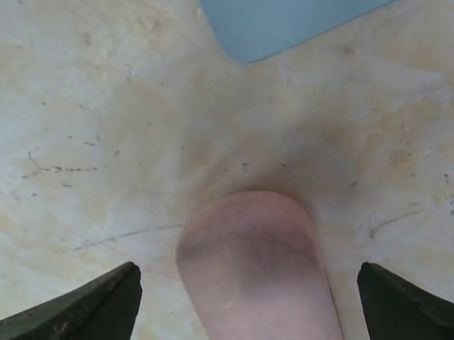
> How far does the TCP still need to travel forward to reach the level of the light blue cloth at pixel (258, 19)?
About 6.3 cm
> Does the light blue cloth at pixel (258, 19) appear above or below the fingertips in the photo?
Above
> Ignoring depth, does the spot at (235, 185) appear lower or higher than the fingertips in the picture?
Higher
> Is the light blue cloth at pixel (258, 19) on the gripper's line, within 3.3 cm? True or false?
False
